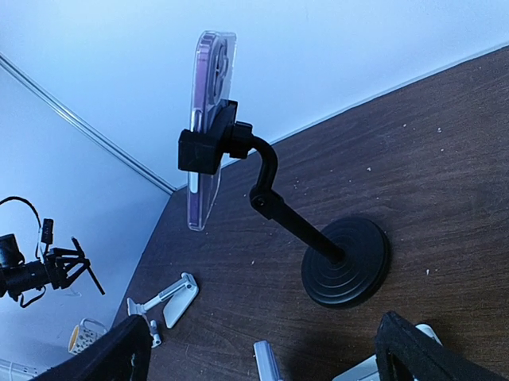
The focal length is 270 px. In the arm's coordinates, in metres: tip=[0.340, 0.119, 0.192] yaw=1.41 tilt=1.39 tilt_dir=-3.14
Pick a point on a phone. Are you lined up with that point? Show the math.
Phone: pixel (215, 57)
Where the gripper would land, going straight down: (403, 372)
Gap right in the picture ≈ 0.031 m (as if seen from straight overhead; perspective puts the point's pixel left of the landing spot)
Gap up in the picture ≈ 0.116 m
Picture right, in the arm's axes = (cos(yaw), sin(yaw)) = (cos(1.41), sin(1.41)) = (0.160, 0.987)
Picture up, in the arm's axes = (-sin(yaw), cos(yaw)) = (-0.987, 0.160)
Move = gap right × picture right + gap up × picture up = 0.031 × (0.160, 0.987) + 0.116 × (-0.987, 0.160) = (-0.110, 0.049) m
Target = tip + move = (0.340, 0.119) + (-0.110, 0.049) = (0.230, 0.168) m
Distance to move = √((-0.110)² + 0.049²) = 0.120 m
Lined up (within 0.02 m)? 0.120 ≥ 0.02, so no
